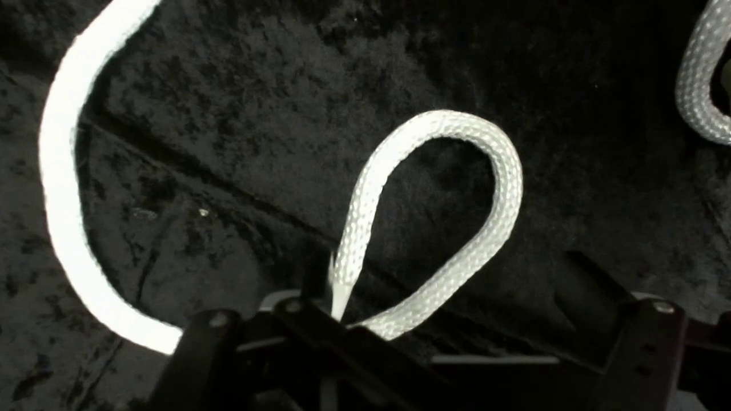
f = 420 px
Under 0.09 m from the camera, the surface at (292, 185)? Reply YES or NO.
NO
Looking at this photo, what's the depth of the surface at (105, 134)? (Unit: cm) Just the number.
20.3
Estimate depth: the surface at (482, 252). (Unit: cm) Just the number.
21.7
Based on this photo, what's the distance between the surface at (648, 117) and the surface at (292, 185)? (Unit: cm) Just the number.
19.4
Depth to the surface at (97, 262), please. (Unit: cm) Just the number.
20.9
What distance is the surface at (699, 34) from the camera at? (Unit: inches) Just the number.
7.1
